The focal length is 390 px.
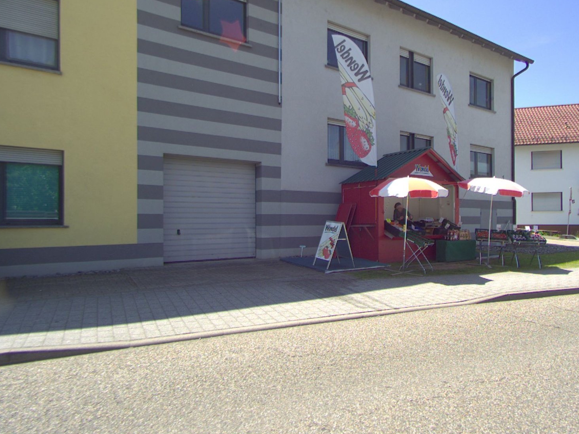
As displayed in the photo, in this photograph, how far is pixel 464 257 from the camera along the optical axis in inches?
419

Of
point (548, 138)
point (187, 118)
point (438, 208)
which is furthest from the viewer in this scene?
point (548, 138)

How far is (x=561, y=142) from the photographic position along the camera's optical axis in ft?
82.4

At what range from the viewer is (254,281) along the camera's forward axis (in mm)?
7072

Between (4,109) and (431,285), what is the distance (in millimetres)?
8525

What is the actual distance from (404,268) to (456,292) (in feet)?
7.23

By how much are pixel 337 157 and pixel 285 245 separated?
124 inches

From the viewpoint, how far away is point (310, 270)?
8364 millimetres

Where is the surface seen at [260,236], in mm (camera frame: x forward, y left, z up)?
(10202, 745, -497)

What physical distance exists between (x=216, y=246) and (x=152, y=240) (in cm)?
164

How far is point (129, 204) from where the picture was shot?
8578mm

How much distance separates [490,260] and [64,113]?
1068cm

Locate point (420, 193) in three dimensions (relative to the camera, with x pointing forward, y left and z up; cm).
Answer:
(783, -269, 47)

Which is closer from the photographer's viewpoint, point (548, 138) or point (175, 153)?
point (175, 153)

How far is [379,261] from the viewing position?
9.29m

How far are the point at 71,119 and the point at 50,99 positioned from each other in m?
0.46

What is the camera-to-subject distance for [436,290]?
22.1ft

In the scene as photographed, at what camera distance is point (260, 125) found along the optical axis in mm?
10250

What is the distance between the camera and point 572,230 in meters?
24.9

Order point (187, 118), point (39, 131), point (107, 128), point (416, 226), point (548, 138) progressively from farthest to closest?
1. point (548, 138)
2. point (416, 226)
3. point (187, 118)
4. point (107, 128)
5. point (39, 131)

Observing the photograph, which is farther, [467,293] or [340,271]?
[340,271]

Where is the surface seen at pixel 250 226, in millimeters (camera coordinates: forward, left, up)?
(10444, 1019, -246)

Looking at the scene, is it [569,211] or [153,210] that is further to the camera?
[569,211]
